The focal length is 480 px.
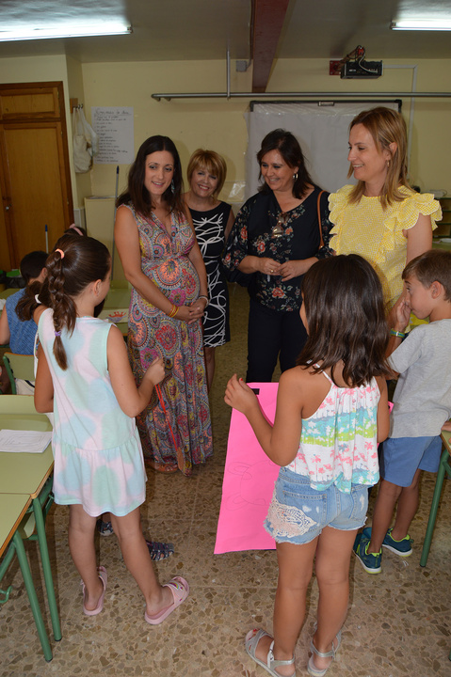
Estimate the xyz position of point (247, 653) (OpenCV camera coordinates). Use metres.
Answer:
(0.07, 0.99, 1.50)

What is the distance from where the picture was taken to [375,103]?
217 inches

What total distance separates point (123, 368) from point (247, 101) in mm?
5118

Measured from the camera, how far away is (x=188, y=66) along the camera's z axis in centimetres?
545

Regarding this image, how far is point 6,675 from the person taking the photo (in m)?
1.43

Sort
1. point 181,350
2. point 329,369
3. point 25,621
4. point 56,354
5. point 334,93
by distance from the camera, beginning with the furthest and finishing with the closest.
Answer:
point 334,93, point 181,350, point 25,621, point 56,354, point 329,369

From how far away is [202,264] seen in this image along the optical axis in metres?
2.32

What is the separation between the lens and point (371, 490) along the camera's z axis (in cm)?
224

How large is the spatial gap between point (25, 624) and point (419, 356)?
155 centimetres

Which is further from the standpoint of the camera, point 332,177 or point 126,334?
point 332,177

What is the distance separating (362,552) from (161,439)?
1030 mm

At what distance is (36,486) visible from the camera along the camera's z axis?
126 cm

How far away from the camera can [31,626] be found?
1591mm

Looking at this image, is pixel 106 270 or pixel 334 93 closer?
pixel 106 270

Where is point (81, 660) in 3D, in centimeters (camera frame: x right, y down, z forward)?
(-44, 99, 147)

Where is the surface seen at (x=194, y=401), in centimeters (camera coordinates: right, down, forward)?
(-15, 30, 232)

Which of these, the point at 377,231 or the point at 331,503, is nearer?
the point at 331,503

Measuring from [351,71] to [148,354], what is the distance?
3.66 m

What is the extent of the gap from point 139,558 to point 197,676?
381mm

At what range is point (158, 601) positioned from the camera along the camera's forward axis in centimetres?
159

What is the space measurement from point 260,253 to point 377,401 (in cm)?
120

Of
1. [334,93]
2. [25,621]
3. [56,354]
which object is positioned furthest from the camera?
[334,93]

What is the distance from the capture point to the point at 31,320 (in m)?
2.03
